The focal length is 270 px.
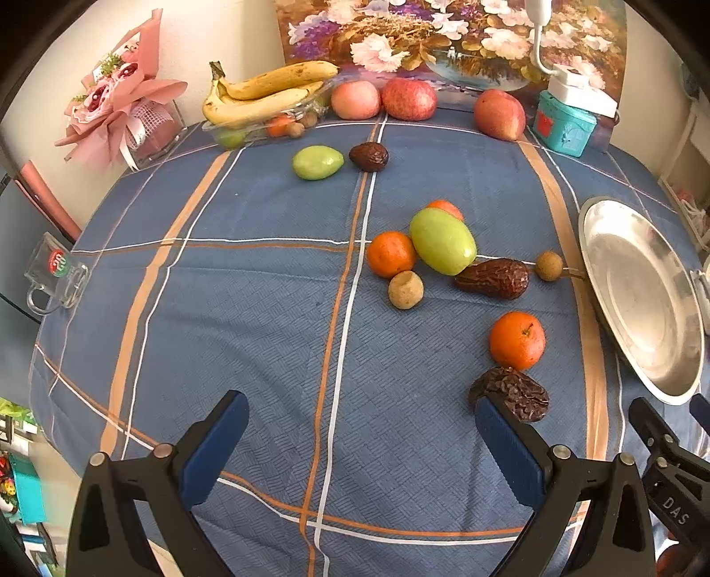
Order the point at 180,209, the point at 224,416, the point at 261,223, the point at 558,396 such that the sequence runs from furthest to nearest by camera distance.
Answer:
the point at 180,209 > the point at 261,223 > the point at 558,396 > the point at 224,416

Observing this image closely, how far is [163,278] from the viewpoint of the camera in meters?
0.23

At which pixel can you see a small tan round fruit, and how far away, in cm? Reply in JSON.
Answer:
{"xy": [405, 289], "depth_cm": 17.9}

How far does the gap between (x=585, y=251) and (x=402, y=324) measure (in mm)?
170

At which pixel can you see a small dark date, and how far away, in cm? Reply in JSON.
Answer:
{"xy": [369, 156], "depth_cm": 24.6}

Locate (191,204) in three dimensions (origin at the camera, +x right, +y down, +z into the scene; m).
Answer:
(-0.213, -0.137, 0.281)

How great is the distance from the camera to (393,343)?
18.3 cm

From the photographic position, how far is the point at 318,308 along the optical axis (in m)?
0.20

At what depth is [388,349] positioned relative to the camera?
0.18m

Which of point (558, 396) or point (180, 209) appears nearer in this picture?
point (558, 396)

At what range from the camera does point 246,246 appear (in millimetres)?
235

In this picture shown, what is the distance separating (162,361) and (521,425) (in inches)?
10.13

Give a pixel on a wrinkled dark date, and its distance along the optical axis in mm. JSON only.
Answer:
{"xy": [514, 392], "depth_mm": 135}

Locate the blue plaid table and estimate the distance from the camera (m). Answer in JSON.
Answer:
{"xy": [249, 320], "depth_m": 0.201}

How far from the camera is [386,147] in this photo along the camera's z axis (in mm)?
279

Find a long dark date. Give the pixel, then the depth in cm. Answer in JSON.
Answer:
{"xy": [495, 279], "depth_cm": 17.2}

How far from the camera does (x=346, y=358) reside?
18.2cm

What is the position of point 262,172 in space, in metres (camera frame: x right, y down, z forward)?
(-0.116, -0.168, 0.285)

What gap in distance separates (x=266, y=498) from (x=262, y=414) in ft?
0.20

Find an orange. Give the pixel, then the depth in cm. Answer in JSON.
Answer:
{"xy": [517, 339], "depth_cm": 14.7}

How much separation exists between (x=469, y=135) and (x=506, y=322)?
0.912ft

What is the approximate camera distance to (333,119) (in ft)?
1.08

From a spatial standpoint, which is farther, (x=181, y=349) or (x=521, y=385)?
(x=181, y=349)
